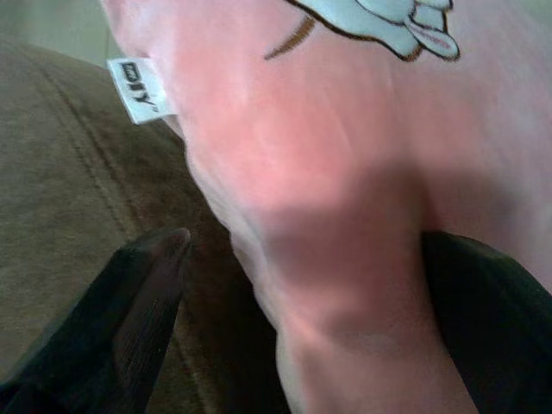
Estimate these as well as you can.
does pixel (277, 229) exceed 6 centimetres in distance from the camera
True or false?
Answer: true
Need depth of pixel (461, 355) from the camera. Reply in plain English.
Answer: The distance from the camera to pixel (461, 355) is 8.3 centimetres.
Q: distance between pixel (294, 334) and pixel (309, 124)? Reply in plain English.
Answer: A string stretched from pixel (294, 334) to pixel (309, 124) would measure 5.9 centimetres.
Any idea how far pixel (329, 75) is from pixel (454, 251)? Reply in plain English.
Answer: As the crow flies, pixel (329, 75) to pixel (454, 251) is 5.7 centimetres.
